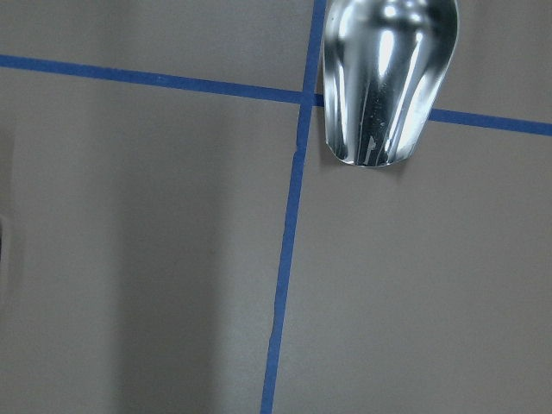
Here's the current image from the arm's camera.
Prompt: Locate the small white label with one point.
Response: This photo doesn't show any small white label.

Prompt: In three-dimensional space, how far apart are the metal scoop at (x=387, y=78) and the spot at (x=49, y=120)? A rough figure will do. Reply in plain English.
Response: About 27 cm, straight-line.

Prompt: How far is the spot at (x=235, y=108) from me, looking through this camera? A rough figure will do. Reply in plain English.
Response: I'd say 33 cm.

